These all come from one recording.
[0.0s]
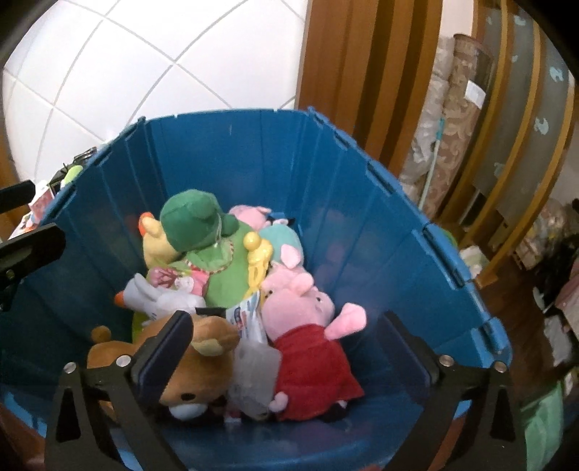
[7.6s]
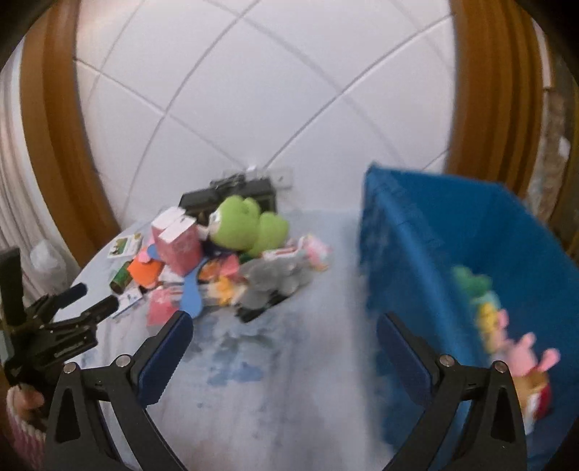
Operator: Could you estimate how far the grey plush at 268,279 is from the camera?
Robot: 49.2 centimeters
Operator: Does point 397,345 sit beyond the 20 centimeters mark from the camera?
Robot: no
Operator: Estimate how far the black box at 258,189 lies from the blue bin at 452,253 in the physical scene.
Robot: 59.3 centimeters
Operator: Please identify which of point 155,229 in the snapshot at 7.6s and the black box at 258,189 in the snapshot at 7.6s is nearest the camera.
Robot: point 155,229 in the snapshot at 7.6s
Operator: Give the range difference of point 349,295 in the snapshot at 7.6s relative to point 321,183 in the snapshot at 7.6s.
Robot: -24.5 centimeters
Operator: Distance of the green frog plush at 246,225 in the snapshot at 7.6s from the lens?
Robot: 52.5 centimeters
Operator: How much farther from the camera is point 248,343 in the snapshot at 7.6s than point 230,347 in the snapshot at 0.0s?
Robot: 27.7 centimeters
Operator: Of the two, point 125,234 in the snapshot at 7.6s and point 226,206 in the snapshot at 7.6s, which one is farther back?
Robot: point 125,234 in the snapshot at 7.6s
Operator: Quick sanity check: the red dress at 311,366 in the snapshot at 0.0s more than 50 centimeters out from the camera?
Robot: no
